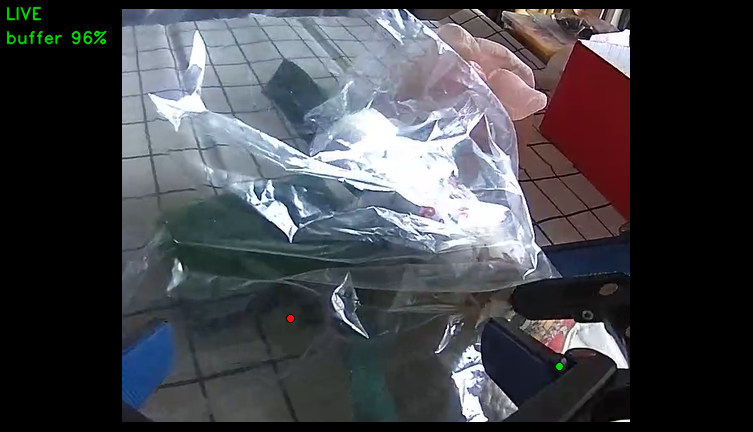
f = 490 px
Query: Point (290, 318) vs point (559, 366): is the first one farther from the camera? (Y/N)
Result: Y
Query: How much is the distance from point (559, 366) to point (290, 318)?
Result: Around 7.0 inches
